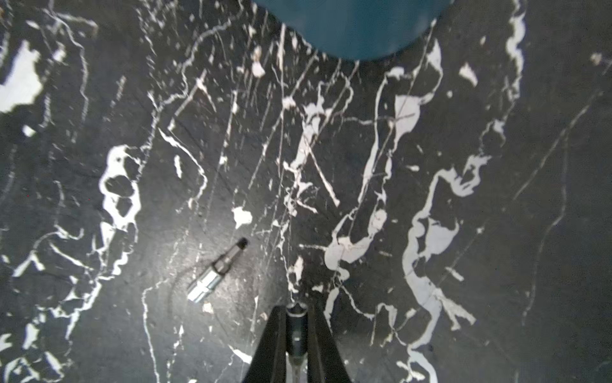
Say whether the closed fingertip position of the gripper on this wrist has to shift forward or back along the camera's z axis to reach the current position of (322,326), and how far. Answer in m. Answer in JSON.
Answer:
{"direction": "back", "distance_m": 0.017}

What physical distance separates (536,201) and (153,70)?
21.1 cm

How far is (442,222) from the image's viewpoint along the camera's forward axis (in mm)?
110

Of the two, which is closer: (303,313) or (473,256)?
(303,313)

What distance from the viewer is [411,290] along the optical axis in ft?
0.366

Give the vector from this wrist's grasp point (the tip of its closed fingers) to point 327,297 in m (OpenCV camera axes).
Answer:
(0.016, 0.001, 0.019)

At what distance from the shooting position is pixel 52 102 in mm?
122

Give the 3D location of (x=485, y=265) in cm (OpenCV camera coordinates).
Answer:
(9.6, 3.4, 10.9)

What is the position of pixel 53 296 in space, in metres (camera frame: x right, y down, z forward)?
(-0.142, 0.056, 0.124)

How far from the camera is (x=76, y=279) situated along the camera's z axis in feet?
0.403

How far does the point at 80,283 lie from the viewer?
123 mm

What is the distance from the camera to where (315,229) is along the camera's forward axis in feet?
0.374

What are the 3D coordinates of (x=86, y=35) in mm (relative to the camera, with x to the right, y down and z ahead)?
(-118, -83, 120)

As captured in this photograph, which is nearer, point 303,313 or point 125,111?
point 303,313

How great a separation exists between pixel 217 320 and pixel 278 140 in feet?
0.320

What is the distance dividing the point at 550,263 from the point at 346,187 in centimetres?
10.8

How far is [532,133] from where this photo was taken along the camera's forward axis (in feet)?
0.350

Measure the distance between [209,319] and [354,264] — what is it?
85 mm

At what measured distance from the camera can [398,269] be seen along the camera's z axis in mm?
112

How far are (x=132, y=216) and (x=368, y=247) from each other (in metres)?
0.131

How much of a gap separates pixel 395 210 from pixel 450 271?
0.133 feet

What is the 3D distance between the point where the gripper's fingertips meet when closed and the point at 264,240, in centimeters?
3.9

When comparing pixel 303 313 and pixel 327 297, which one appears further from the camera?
pixel 327 297

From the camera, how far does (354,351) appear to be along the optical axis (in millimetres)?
114

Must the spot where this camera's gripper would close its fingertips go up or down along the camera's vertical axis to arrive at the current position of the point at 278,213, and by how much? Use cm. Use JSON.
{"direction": "up", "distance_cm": 4.1}
